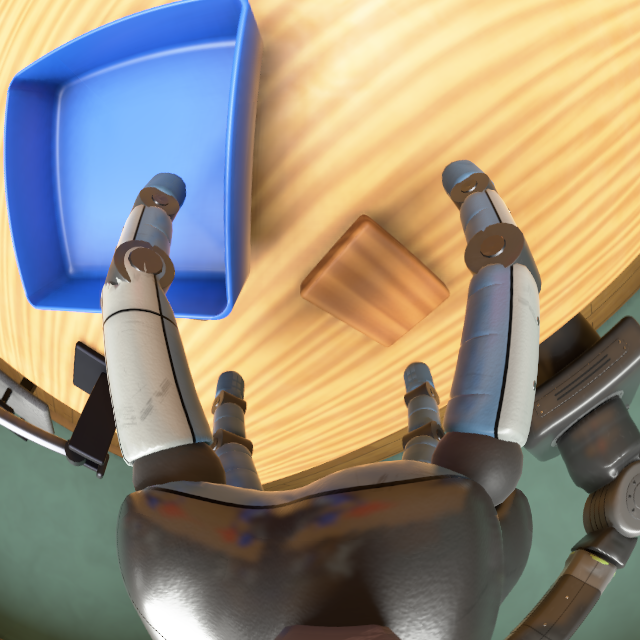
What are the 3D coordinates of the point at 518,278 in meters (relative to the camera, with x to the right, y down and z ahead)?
(0.043, -0.009, 0.050)

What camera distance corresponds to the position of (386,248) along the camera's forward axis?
167 mm

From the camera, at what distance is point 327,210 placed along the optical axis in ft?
0.552

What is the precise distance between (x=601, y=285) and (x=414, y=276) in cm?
26.1

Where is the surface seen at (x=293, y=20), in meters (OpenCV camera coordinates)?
(-0.014, -0.161, 0.089)

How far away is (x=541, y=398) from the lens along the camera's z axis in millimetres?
321

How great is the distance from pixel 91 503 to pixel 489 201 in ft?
11.589

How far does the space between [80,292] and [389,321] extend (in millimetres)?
217

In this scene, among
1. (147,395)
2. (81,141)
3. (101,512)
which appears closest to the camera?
(147,395)

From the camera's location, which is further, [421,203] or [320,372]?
[320,372]

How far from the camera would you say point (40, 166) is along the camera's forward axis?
0.315ft

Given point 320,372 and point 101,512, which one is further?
point 101,512

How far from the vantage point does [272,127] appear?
0.435 feet

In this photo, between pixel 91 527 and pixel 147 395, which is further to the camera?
pixel 91 527

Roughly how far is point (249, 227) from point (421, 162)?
0.111 meters

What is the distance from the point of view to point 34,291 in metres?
0.115

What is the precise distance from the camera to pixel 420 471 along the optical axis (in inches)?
1.20

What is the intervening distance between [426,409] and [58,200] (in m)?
0.270

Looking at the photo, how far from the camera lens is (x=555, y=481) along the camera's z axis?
1172 mm

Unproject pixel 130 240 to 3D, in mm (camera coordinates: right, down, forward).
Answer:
(-50, -21, 61)

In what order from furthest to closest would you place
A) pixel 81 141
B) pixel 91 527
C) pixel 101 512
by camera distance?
pixel 101 512 > pixel 91 527 > pixel 81 141

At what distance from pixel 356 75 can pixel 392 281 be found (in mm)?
132

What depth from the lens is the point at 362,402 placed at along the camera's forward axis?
30.9cm
